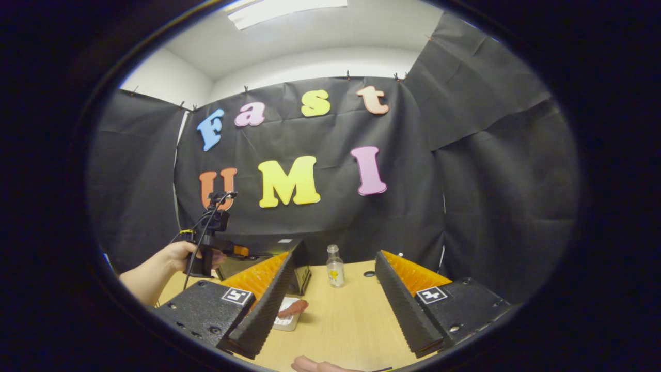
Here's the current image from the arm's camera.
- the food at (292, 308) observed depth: 338 mm
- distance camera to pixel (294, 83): 998 mm
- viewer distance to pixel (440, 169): 800 mm
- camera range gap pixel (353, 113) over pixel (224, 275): 475 mm
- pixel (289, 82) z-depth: 1000 mm
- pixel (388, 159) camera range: 894 mm
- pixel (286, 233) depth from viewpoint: 865 mm
